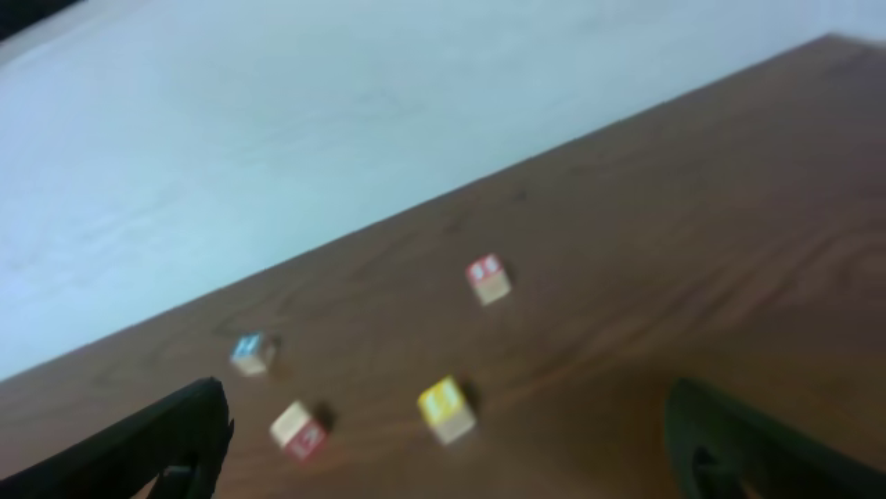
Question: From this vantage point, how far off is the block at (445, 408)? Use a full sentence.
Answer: The depth of the block at (445, 408) is 34.2 centimetres.

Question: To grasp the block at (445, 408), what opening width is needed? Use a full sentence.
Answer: Edge to edge, the block at (445, 408) spans 3.2 centimetres.

